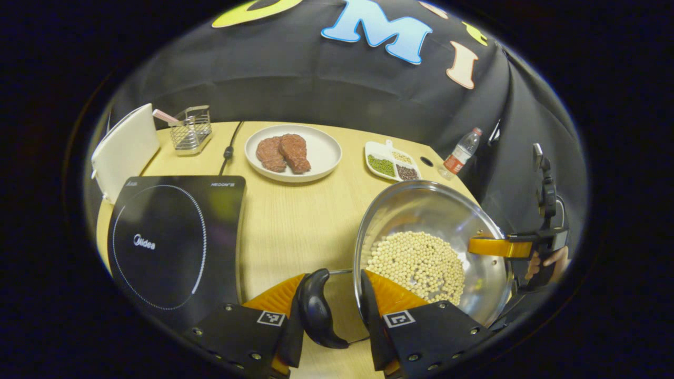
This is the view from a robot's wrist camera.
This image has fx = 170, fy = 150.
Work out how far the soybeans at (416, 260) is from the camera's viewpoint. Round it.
The soybeans at (416, 260) sits about 0.20 m away.
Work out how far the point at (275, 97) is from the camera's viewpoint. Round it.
The point at (275, 97) sits about 0.41 m away.
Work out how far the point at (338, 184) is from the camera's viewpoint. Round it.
The point at (338, 184) sits about 0.34 m away.
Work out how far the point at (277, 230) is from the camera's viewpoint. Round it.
The point at (277, 230) sits about 0.24 m away.
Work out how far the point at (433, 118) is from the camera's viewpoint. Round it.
The point at (433, 118) sits about 0.58 m away.
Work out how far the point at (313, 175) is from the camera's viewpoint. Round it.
The point at (313, 175) sits about 0.29 m away.
